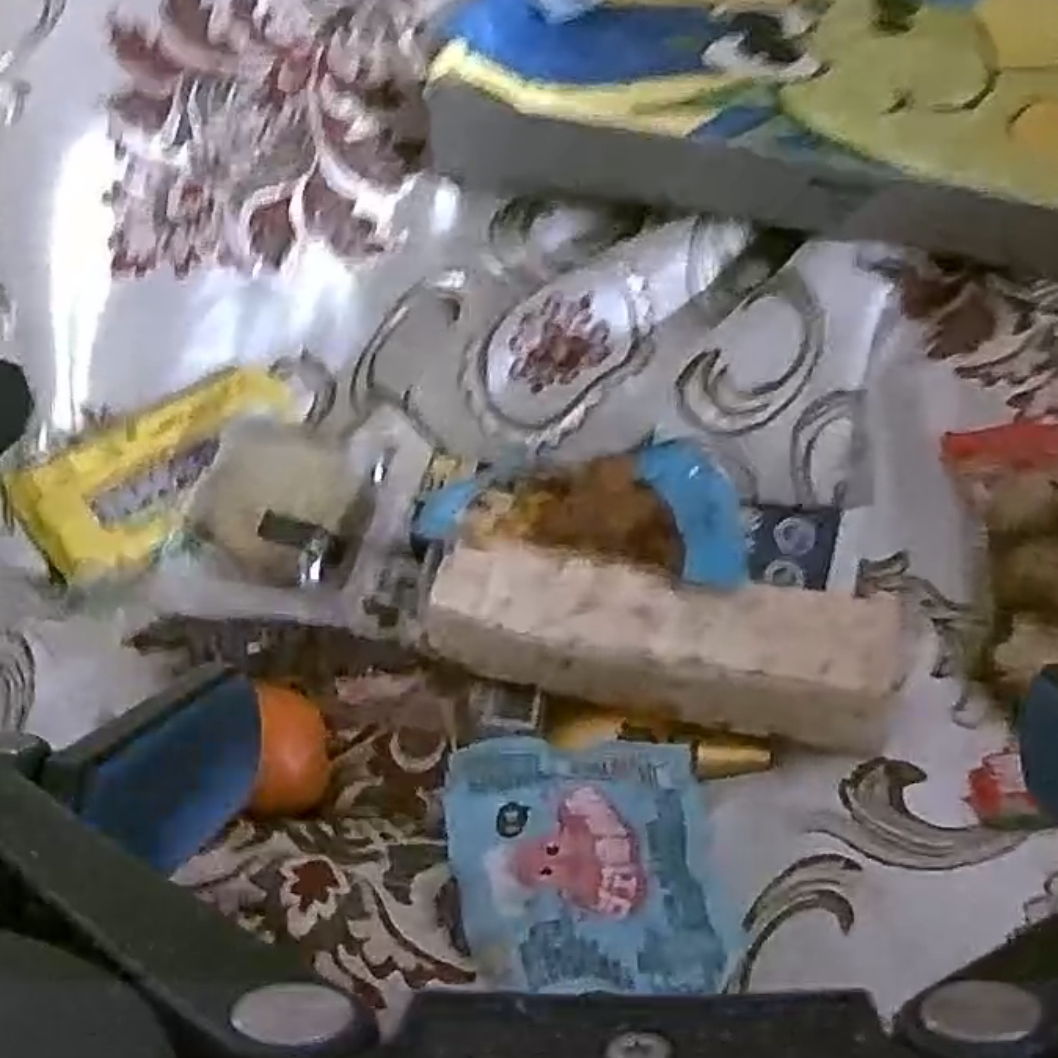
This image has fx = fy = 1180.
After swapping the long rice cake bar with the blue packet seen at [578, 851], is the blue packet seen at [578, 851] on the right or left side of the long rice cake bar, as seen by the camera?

right

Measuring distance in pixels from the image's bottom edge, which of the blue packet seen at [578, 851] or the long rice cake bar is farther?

the long rice cake bar

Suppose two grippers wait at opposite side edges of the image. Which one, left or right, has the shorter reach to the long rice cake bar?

right

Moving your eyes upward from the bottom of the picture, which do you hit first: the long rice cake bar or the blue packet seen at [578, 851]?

the blue packet

